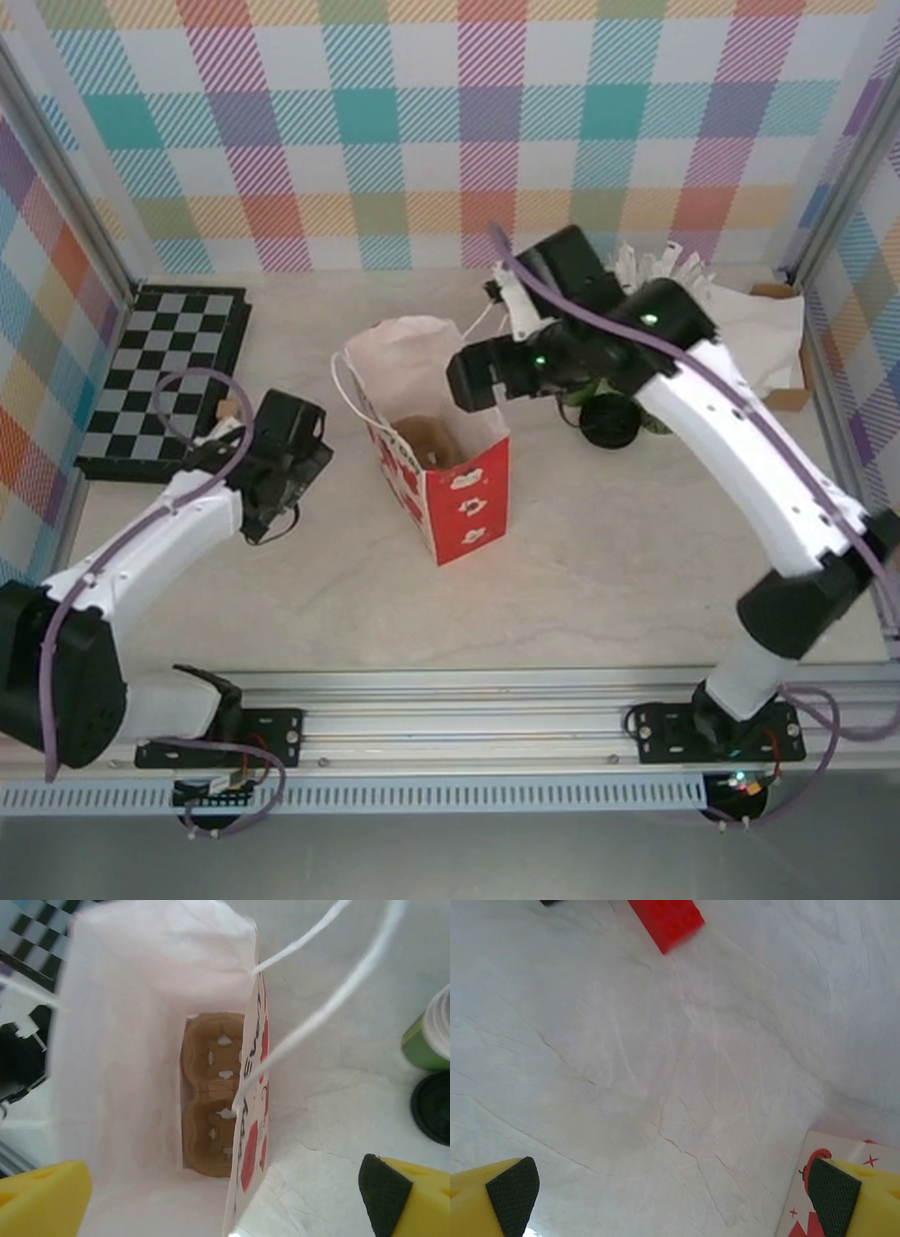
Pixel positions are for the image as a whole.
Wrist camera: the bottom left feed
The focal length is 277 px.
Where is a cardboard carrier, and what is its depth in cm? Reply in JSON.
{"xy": [207, 1089], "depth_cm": 39.0}
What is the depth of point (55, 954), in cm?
48.8
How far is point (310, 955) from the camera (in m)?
0.425
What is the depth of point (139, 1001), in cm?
28.3
